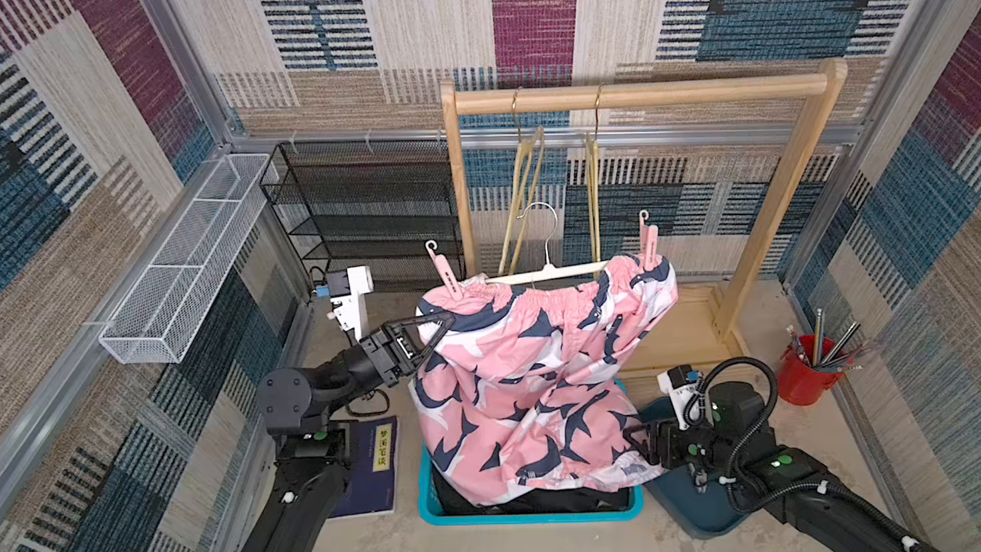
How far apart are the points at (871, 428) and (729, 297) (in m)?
0.379
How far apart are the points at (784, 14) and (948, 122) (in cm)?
30.6
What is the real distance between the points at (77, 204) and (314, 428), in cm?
44.4
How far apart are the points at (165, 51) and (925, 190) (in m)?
1.249
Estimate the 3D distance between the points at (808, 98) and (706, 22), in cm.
24.9
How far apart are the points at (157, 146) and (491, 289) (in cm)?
60.7
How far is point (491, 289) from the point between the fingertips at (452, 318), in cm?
5.9
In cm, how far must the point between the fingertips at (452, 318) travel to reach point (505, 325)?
6.6
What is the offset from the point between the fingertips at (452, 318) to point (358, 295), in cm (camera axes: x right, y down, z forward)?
-10.3, -2.5, -3.5
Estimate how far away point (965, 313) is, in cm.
76.6
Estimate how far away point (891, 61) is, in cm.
86.9
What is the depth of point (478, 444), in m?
0.772
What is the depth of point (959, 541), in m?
0.789
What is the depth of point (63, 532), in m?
0.617
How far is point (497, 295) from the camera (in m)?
0.620
